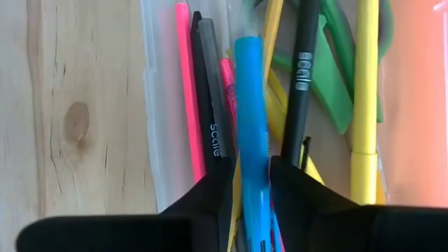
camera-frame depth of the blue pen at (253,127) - 99 millimeters
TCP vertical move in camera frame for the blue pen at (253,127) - Up
